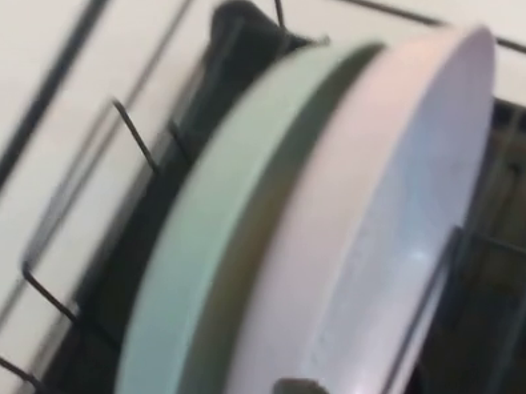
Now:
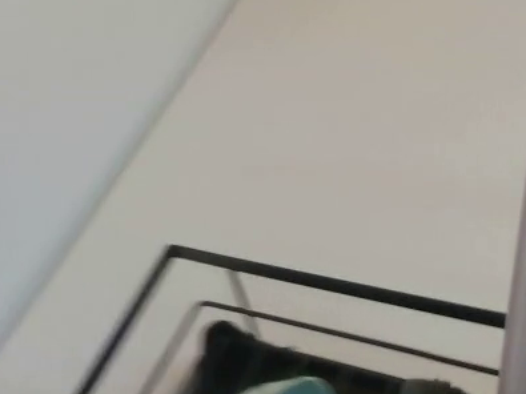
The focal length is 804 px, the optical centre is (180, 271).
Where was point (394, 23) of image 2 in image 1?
out of view
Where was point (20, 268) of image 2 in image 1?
out of view
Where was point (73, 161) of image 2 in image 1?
out of view
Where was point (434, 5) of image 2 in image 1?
out of view
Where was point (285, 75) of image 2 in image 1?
out of view
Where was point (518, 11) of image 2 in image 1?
out of view
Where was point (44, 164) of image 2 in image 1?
out of view
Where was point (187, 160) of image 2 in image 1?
out of view
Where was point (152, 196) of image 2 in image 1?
out of view
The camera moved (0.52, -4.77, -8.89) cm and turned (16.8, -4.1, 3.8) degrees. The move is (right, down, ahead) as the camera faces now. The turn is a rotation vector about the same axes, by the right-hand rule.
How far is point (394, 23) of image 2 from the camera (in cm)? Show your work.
In image 1: out of view, so can't triangulate
Depth ≈ 69.2 cm
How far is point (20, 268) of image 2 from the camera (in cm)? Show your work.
In image 1: out of view, so can't triangulate
Depth ≈ 62.7 cm
